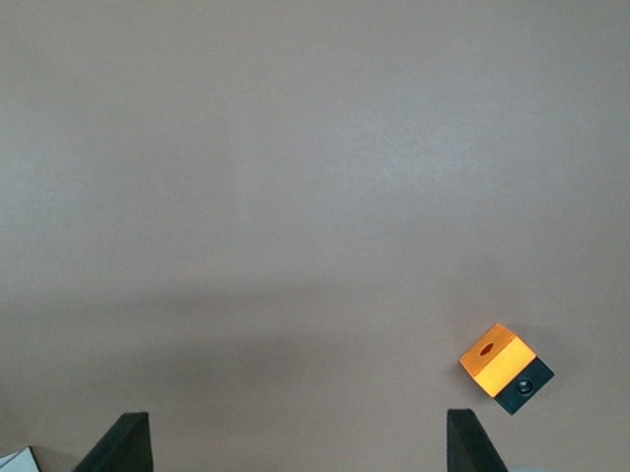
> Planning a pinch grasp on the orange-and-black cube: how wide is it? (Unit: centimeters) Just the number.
8.7
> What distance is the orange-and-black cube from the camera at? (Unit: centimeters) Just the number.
58.4
